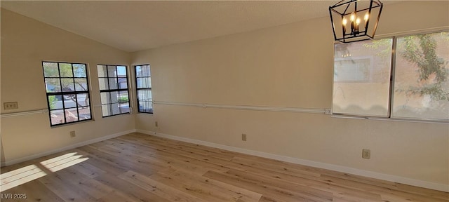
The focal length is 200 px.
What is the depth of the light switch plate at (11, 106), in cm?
339.5
